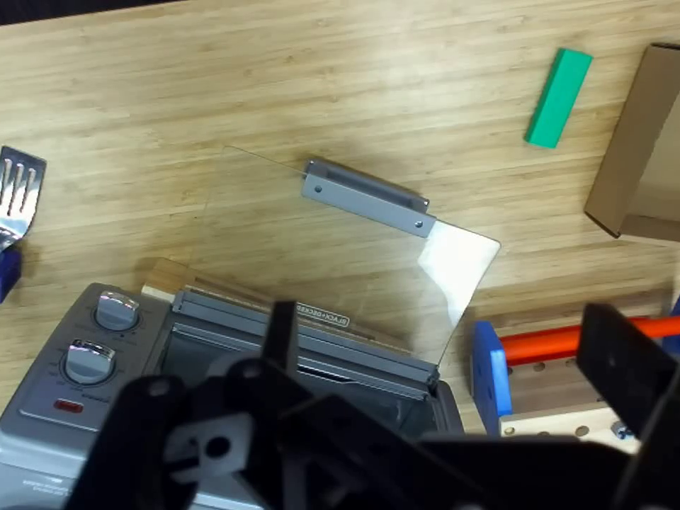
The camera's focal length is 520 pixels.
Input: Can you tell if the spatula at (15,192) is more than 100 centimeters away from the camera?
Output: no
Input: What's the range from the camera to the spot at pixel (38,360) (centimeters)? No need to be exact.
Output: 42 centimeters
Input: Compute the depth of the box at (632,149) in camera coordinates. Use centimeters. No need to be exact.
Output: 50 centimeters
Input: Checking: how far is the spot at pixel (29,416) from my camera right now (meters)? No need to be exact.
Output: 0.38 meters
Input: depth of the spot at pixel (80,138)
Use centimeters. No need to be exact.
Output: 52 centimeters
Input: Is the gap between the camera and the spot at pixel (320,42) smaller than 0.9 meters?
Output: yes
